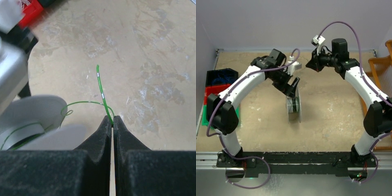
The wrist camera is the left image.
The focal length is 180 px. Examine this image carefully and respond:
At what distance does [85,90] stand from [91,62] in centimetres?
7.4

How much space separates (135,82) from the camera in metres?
0.401

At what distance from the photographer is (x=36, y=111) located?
0.285 meters

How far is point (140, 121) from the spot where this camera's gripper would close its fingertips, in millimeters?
241

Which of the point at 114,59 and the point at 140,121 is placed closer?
the point at 140,121

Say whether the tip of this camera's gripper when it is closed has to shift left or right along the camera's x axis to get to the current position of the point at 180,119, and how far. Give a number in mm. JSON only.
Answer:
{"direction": "right", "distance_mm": 161}

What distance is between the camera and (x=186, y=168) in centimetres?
3.0

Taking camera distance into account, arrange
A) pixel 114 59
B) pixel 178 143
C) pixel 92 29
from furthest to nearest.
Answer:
pixel 92 29, pixel 114 59, pixel 178 143

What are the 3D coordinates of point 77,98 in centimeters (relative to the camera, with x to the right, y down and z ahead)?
(-4.7, 0.2, 42.3)

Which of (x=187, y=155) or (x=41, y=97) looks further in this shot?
(x=41, y=97)

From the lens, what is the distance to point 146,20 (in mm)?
441

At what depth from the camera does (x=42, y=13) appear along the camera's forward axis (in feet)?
1.713

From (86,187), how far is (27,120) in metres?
0.268

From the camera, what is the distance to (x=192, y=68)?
379 mm

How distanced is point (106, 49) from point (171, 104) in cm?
20.4

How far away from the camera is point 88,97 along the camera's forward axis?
417mm

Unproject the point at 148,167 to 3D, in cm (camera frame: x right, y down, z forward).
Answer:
(0.9, 1.3, 3.1)

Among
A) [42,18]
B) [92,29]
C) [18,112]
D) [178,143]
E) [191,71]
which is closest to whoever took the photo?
[18,112]

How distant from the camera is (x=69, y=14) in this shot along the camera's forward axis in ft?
1.643

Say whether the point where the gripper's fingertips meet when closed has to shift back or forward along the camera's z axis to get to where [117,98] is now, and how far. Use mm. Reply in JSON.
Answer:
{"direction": "forward", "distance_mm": 252}

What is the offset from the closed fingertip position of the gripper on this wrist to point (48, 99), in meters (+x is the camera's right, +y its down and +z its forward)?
(-0.089, -0.016, 0.134)

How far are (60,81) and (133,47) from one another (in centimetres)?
19.8

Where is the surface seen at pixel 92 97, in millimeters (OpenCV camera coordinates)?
(-12, -1, 415)

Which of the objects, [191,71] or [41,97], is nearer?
[41,97]

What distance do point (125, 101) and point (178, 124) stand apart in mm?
123

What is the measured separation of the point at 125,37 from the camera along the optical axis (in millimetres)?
440

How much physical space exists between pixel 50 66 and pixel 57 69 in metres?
0.024
